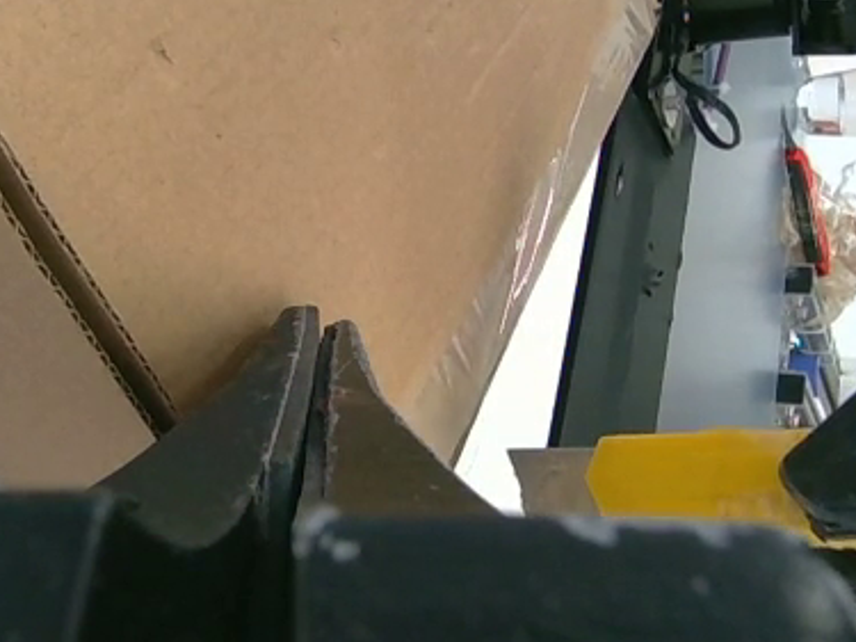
What's the distance from the claw tips to the box seen at (119, 19)?
0.059 meters.

